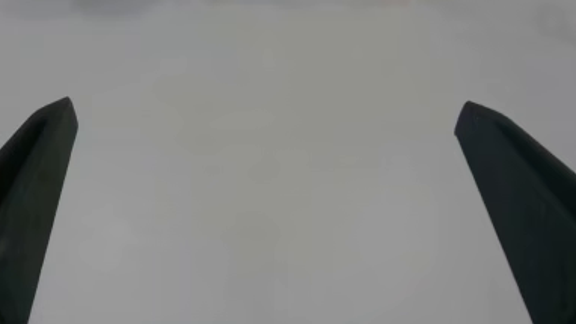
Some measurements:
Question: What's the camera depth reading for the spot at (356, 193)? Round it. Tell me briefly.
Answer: That's 0.30 m.

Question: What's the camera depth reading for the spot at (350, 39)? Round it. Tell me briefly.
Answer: That's 0.42 m.

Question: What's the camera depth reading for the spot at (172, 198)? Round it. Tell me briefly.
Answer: That's 0.28 m.

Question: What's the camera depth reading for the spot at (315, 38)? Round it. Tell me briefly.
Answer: That's 0.42 m.

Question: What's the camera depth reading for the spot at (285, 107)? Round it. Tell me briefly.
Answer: That's 0.35 m.

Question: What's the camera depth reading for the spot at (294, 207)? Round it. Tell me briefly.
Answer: That's 0.29 m.

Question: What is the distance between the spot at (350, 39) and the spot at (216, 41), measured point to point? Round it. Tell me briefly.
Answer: Somewhere around 0.12 m.

